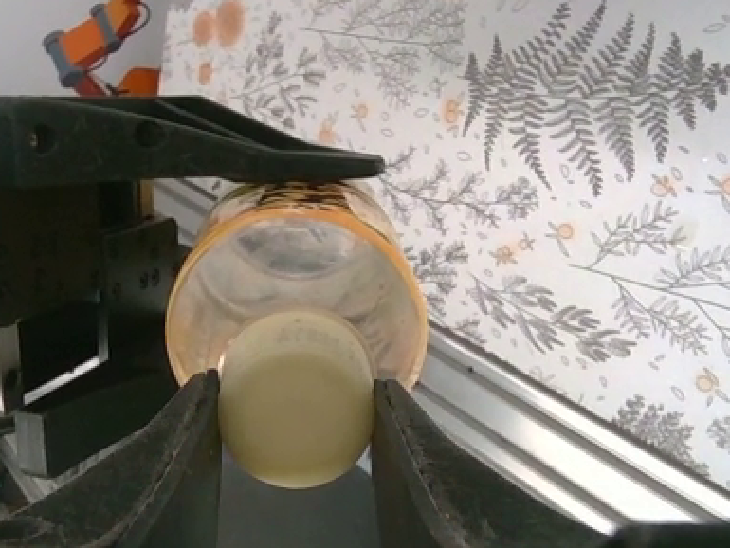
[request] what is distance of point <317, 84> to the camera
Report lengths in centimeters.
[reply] 56.1 cm
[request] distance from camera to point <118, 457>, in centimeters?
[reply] 9.6 cm
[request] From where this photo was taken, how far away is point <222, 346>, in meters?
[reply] 0.172 m
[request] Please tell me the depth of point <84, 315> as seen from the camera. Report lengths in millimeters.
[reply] 237 mm
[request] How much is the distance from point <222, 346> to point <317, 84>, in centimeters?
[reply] 42.0 cm
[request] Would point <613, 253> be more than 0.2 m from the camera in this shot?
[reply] yep
